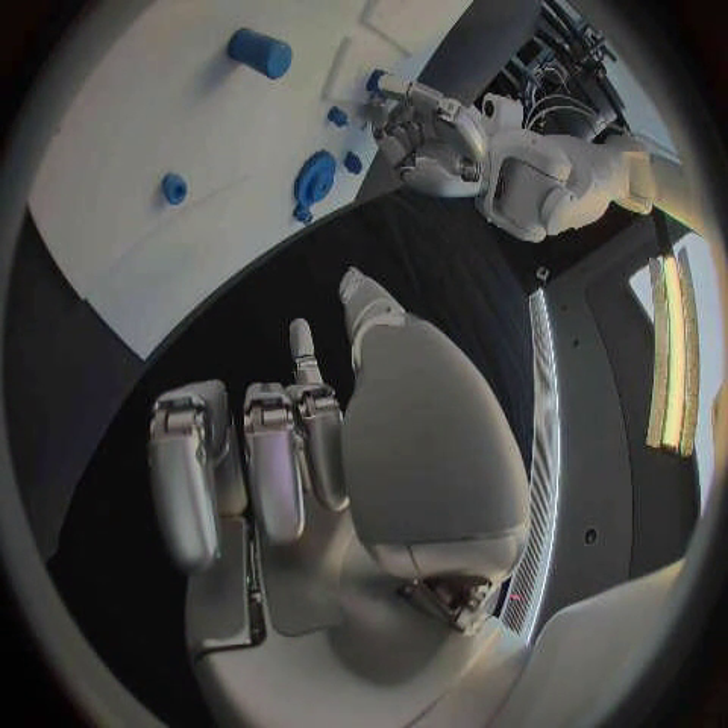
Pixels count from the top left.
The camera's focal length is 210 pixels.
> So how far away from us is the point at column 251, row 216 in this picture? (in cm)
Close to 17.0 centimeters.
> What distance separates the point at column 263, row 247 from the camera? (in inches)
I'd estimate 9.1 inches.
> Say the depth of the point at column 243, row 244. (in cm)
Its depth is about 19.2 centimeters.
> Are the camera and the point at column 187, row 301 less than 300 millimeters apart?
yes
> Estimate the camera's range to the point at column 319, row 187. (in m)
Somewhere near 0.204 meters.
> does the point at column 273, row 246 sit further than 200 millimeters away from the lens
yes
